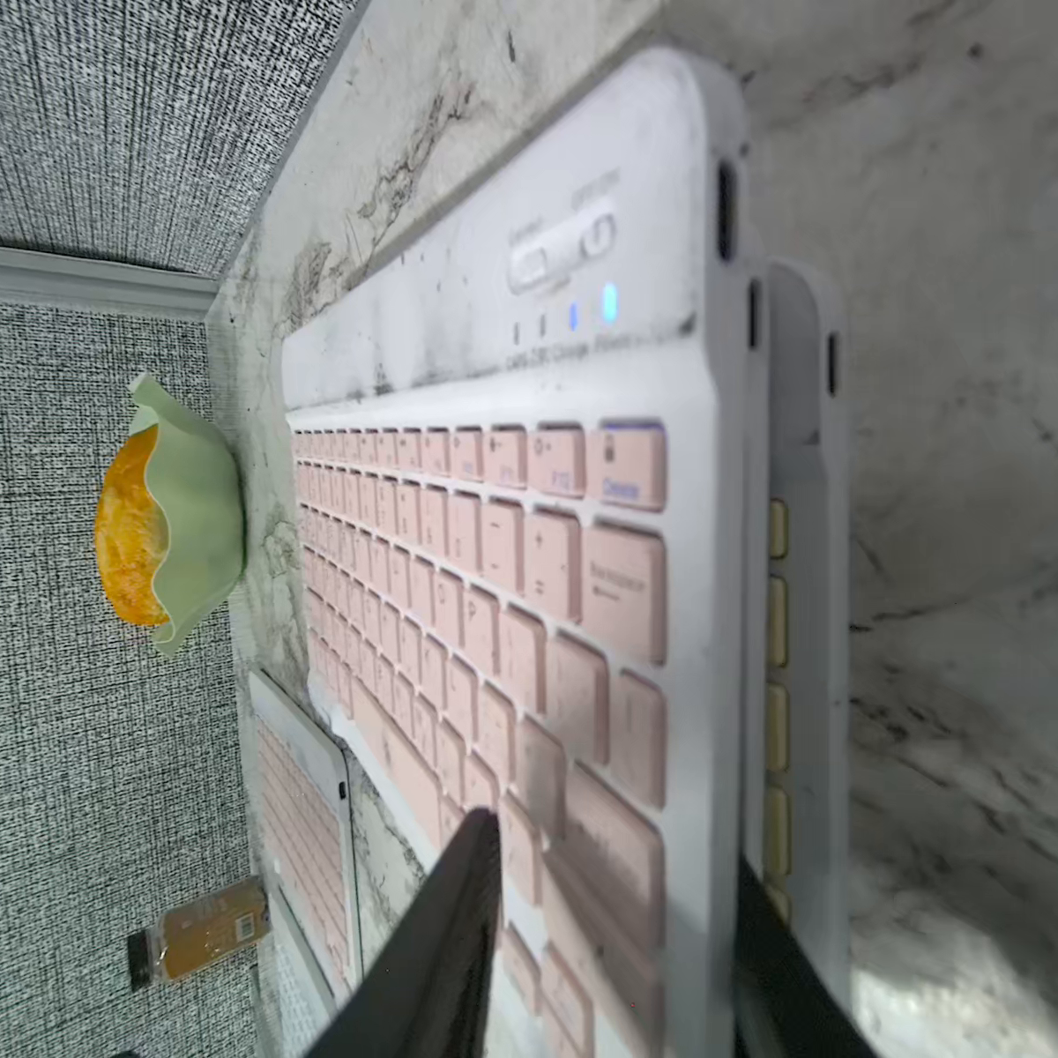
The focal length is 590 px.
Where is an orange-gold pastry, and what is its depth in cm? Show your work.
Pixel: (130, 531)
Edge pixels: (123, 445), (137, 624)
Size in pixels = sqrt((137 - 123)^2 + (624 - 445)^2) = 180 px
Actual size: about 13.5 cm
Depth = focal length * actual size / size in pixels = 590 * 13.5 / 180 = 44.2 cm
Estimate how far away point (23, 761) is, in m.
0.600
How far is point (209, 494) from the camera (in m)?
0.481
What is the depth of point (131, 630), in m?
0.652
